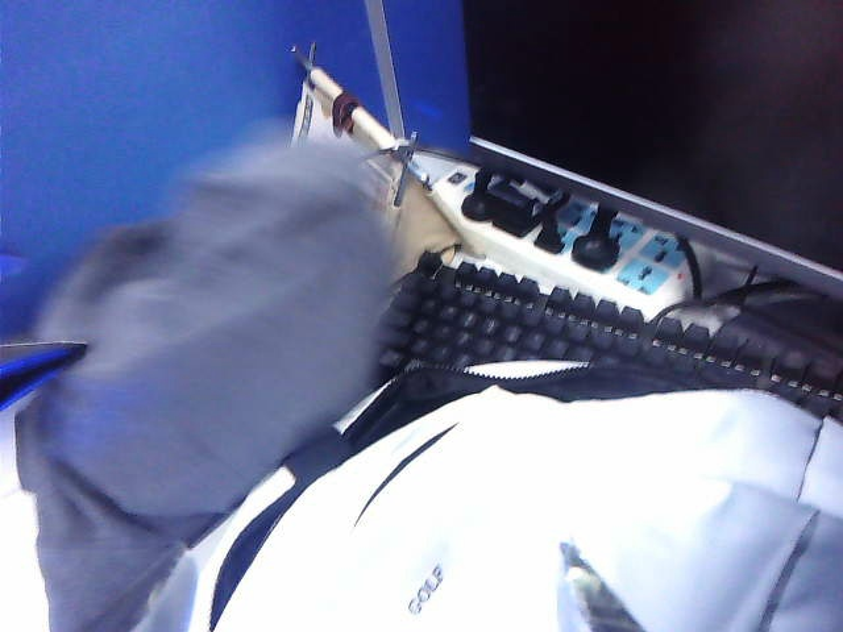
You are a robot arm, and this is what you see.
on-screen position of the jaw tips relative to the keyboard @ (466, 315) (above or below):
below
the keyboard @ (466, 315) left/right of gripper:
right
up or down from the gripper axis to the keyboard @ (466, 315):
down
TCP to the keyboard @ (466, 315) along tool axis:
35.8 centimetres
